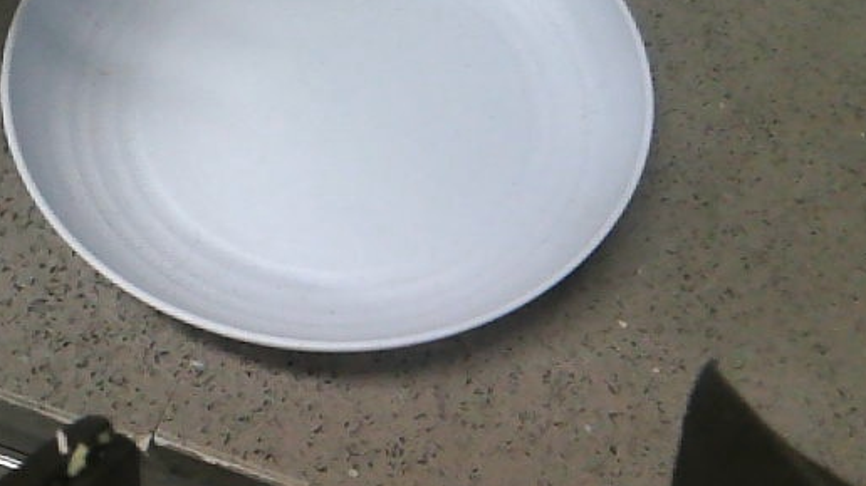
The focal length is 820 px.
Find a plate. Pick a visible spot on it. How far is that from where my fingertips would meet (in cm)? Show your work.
Where the fingertips would meet: at (406, 470), depth ~ 11.7 cm
Plate: at (329, 103), depth ~ 31.8 cm
Ahead = object depth - fingertip depth = 31.8 - 11.7 = 20.1 cm
Right of the fingertips ~ -2.5 cm
Down from the fingertips ~ -8.6 cm
Total distance = sqrt(ahead**2 + right**2 + down**2) = sqrt(20.1**2 + (-2.5)**2 + (-8.6)**2) = 22.0 cm
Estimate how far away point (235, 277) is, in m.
0.276
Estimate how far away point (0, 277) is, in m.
0.277
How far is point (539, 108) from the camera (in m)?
0.320
